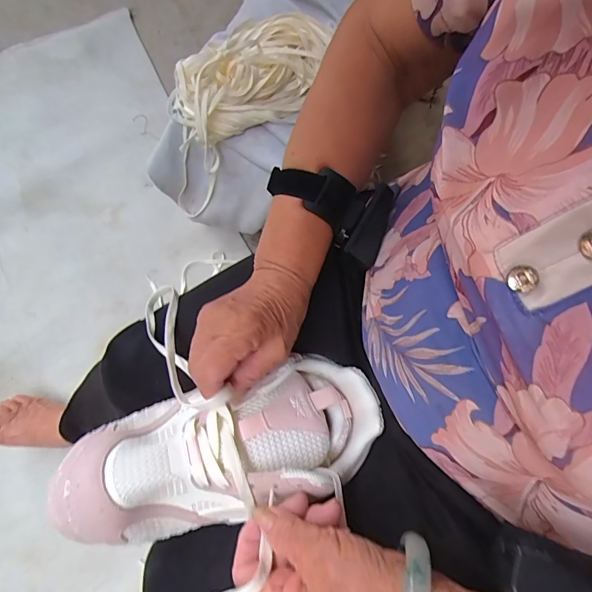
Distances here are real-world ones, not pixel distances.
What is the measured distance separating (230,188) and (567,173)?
521mm

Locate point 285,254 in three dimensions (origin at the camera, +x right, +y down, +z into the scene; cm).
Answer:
(-0.8, -3.2, 29.6)

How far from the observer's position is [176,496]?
28.7 centimetres

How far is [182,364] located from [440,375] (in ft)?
0.682

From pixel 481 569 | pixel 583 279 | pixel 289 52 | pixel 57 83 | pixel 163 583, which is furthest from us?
pixel 57 83

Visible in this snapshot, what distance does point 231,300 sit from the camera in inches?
10.97

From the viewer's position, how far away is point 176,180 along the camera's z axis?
25.66 inches

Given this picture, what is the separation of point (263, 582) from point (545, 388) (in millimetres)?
188

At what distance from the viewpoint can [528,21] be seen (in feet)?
0.580

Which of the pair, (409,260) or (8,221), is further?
(8,221)

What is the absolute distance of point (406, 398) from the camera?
293 mm

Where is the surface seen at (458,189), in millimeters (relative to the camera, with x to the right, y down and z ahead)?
(87, -58, 209)

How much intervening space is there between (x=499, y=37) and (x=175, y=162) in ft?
1.733

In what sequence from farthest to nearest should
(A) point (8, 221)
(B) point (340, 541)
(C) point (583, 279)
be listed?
1. (A) point (8, 221)
2. (B) point (340, 541)
3. (C) point (583, 279)

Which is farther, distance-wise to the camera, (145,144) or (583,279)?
(145,144)

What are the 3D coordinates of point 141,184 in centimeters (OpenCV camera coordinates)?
(-34.5, -24.9, 84.6)

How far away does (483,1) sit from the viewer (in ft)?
0.703

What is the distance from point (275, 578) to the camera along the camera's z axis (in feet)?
0.763

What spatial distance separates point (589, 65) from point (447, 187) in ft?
0.242

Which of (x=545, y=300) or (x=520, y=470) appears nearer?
(x=545, y=300)

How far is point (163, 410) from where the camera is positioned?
13.26 inches

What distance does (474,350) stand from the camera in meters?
0.246

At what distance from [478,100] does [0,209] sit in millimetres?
939
